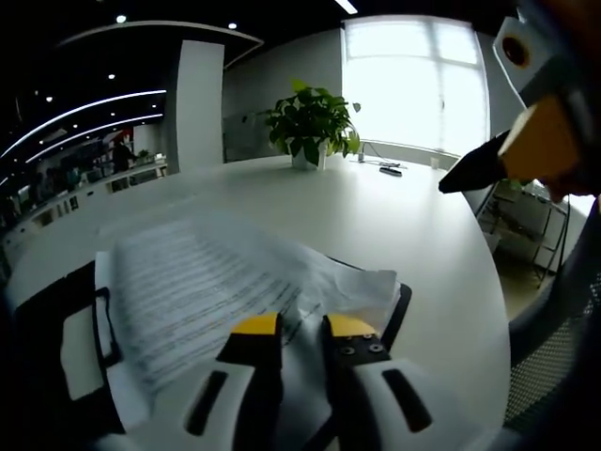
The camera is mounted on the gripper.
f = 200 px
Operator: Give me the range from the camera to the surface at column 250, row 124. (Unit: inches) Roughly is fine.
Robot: 110 inches
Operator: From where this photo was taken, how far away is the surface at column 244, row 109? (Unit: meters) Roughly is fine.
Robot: 2.96 meters
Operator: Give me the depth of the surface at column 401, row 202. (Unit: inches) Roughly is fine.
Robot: 15 inches
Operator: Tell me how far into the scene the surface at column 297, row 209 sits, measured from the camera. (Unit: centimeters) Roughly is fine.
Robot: 33 centimeters
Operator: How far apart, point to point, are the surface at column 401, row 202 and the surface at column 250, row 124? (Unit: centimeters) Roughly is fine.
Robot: 307 centimeters
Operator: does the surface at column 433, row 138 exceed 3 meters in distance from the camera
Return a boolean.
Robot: false
